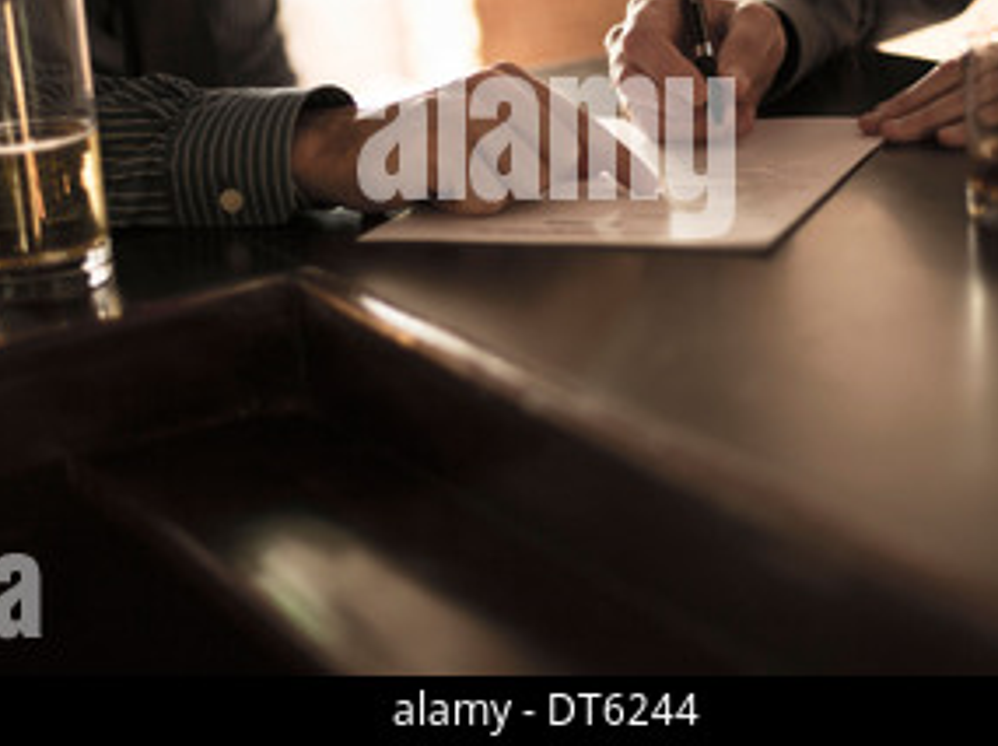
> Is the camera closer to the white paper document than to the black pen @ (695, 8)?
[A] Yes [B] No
A
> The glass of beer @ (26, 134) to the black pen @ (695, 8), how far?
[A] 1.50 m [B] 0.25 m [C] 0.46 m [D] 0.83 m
C
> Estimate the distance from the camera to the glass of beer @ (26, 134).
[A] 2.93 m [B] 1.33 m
B
